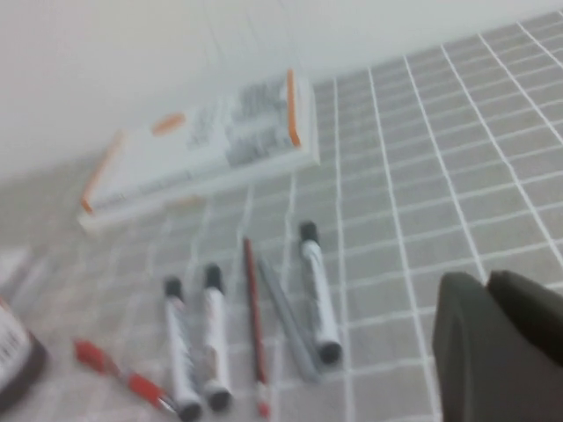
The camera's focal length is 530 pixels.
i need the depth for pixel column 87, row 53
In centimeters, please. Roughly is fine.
76 centimeters
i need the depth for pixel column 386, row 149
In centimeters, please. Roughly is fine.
53 centimeters
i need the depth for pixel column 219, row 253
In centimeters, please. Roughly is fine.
48 centimeters
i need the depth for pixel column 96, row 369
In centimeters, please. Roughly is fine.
42 centimeters
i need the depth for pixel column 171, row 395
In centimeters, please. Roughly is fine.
37 centimeters
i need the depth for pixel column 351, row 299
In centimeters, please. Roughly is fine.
38 centimeters
